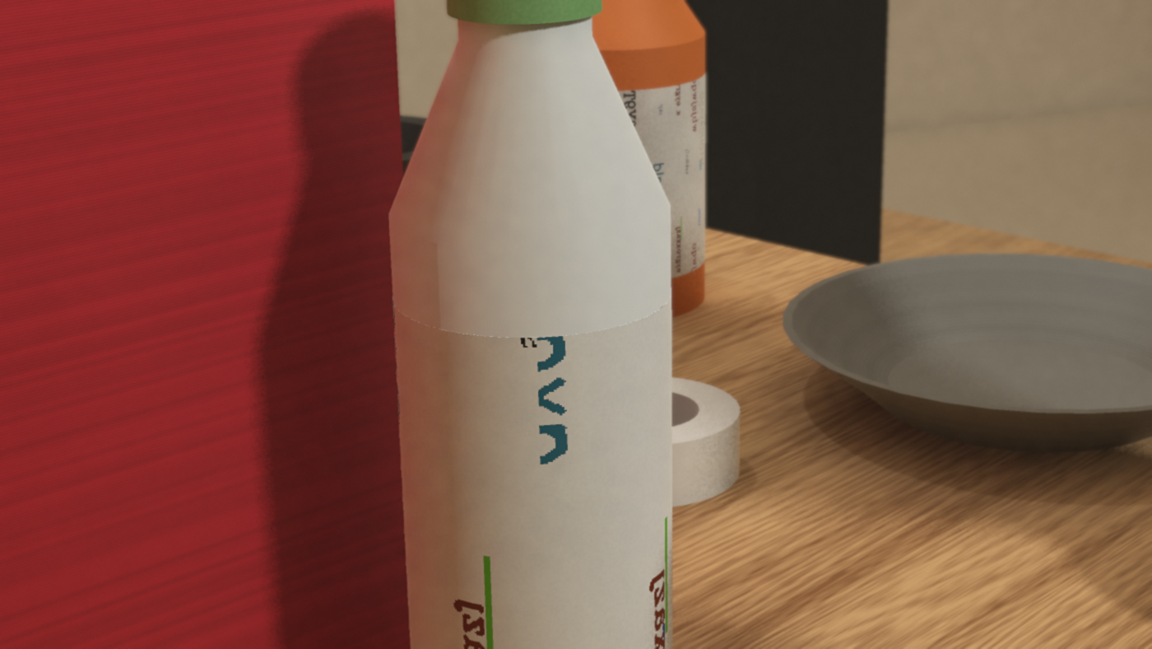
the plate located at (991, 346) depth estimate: 65.5 cm
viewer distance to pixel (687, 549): 51.9 cm
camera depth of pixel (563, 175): 36.5 cm
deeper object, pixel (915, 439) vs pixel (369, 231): Pixel (915, 439)
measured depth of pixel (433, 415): 38.2 cm
